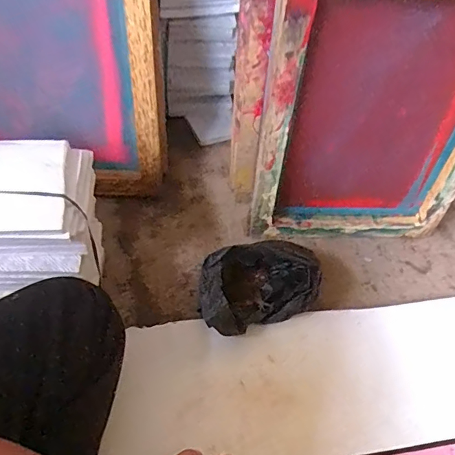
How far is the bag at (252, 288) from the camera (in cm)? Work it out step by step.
Opposite edges: (198, 286), (320, 286)
Real size ≈ 19.4 cm
Size in pixels = 320 − 198 = 122 px
Focal length ≈ 450 px
Distance = focal length × real size / size in pixels = 450 × 19.4 / 122 = 71.6 cm
